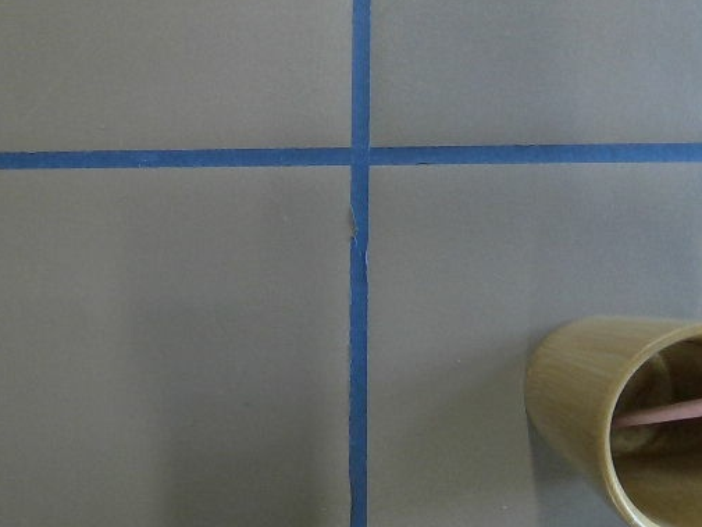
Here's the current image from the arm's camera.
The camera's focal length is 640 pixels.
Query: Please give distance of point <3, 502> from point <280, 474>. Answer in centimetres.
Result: 16.2
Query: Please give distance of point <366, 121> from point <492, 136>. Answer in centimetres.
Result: 7.1
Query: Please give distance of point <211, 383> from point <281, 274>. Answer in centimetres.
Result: 7.3
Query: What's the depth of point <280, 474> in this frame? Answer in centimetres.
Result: 35.7
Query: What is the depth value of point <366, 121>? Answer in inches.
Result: 14.3
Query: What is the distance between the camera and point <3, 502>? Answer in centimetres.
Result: 36.6
